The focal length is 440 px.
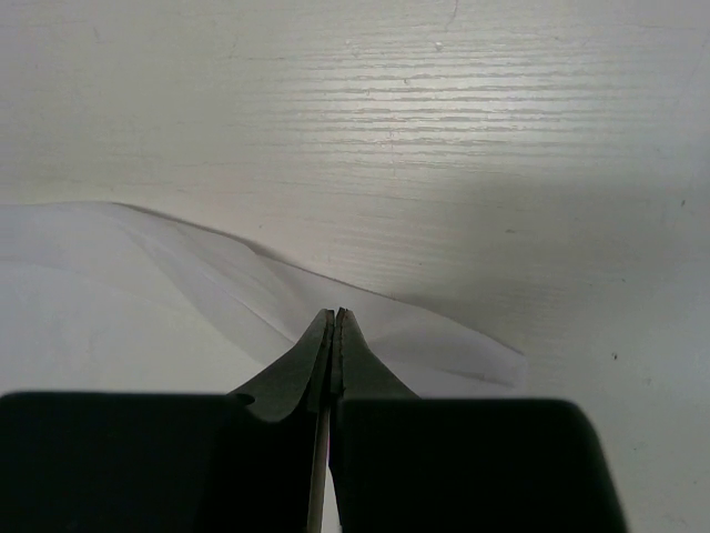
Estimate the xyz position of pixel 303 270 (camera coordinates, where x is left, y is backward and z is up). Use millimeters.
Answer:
(25, -210, 1)

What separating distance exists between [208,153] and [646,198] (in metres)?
0.19

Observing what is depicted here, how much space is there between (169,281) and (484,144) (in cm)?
17.3

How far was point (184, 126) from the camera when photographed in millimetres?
209

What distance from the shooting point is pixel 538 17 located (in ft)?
0.53

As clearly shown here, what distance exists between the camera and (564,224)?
0.571ft

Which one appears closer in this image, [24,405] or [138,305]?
[24,405]

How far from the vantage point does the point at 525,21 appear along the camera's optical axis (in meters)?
0.16

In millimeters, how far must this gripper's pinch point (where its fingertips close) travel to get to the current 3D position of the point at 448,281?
65

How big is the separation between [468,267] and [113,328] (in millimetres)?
204

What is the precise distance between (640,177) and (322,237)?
0.431 feet

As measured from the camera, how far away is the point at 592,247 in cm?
17.3

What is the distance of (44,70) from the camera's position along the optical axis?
0.734ft

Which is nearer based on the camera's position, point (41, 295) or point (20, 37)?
point (20, 37)

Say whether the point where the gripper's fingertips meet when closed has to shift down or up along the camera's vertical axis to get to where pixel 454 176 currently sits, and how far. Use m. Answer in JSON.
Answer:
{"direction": "up", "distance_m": 0.057}

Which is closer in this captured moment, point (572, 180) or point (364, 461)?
point (364, 461)

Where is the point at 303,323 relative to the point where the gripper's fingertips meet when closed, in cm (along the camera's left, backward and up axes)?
(2.0, -6.8, -0.9)

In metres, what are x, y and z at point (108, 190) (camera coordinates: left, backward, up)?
(0.132, -0.230, 0.044)

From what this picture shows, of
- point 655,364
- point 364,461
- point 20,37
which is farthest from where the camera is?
point 20,37

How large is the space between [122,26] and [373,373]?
0.21m

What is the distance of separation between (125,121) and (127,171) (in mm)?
25

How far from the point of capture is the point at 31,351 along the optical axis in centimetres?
27.6

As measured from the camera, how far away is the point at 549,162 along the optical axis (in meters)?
0.17

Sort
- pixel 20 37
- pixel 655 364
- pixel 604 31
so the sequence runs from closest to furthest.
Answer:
pixel 604 31, pixel 655 364, pixel 20 37

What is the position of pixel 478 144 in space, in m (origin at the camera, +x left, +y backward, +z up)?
(-0.050, -0.176, 0.052)

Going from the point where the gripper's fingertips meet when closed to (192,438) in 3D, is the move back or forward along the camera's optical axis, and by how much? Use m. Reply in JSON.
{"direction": "back", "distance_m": 0.118}

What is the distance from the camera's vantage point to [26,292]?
265 mm
